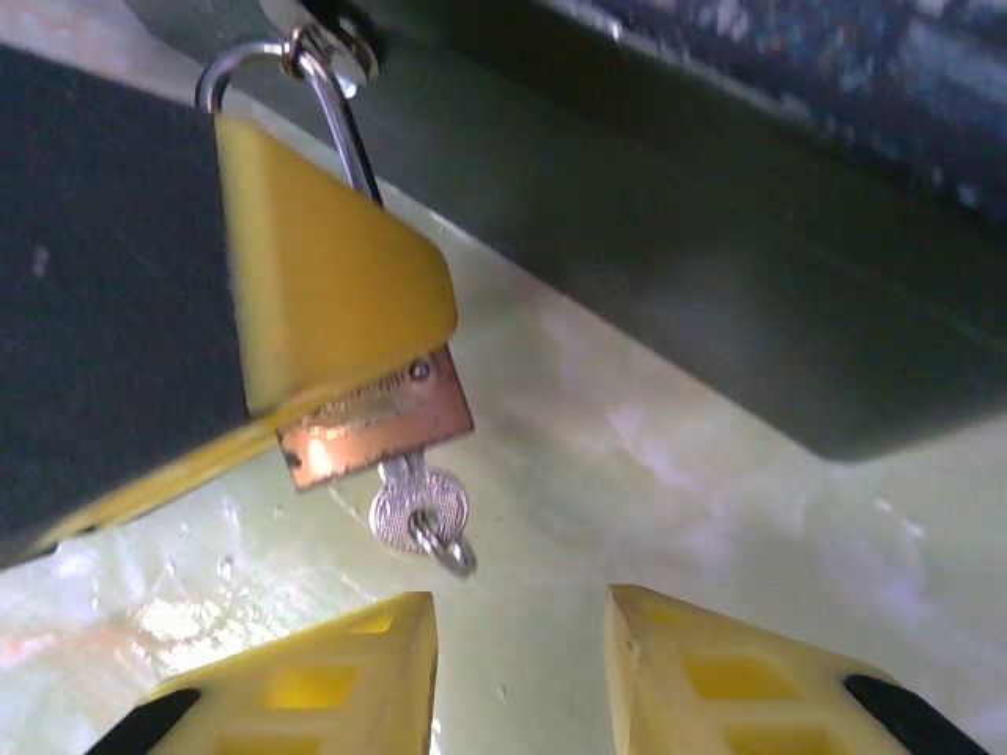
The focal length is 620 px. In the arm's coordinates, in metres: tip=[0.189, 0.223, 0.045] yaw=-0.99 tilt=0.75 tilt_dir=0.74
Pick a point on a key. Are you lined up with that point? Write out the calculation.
Key: pixel (417, 507)
Where the gripper would land, going straight down: (544, 606)
Error right in the picture ~ -0.016 m
Error up in the picture ~ 0.018 m
Picture right, in the arm's axes = (cos(yaw), sin(yaw)) = (cos(-0.99), sin(-0.99)) = (0.549, -0.836)
Picture up, in the arm's axes = (-sin(yaw), cos(yaw)) = (0.836, 0.549)
Move = error right * picture right + error up * picture up = -0.016 * (0.549, -0.836) + 0.018 * (0.836, 0.549) = (0.006, 0.023) m
New position = tip + move = (0.189, 0.223) + (0.006, 0.023) = (0.195, 0.246) m
Length of the move = sqrt(0.006**2 + 0.023**2) = 0.024 m
Lined up (within 0.02 m)? 0.024 >= 0.02, so no
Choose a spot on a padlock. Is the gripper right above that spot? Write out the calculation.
Padlock: pixel (378, 422)
Where the gripper would land, going straight down: (544, 606)
Error right in the picture ~ -0.020 m
Error up in the picture ~ 0.030 m
Picture right, in the arm's axes = (cos(yaw), sin(yaw)) = (cos(-0.99), sin(-0.99)) = (0.549, -0.836)
Picture up, in the arm's axes = (-sin(yaw), cos(yaw)) = (0.836, 0.549)
Move = error right * picture right + error up * picture up = -0.020 * (0.549, -0.836) + 0.030 * (0.836, 0.549) = (0.014, 0.033) m
New position = tip + move = (0.189, 0.223) + (0.014, 0.033) = (0.203, 0.256) m
Length of the move = sqrt(0.014**2 + 0.033**2) = 0.036 m
Lined up (within 0.02 m)? 0.036 >= 0.02, so no
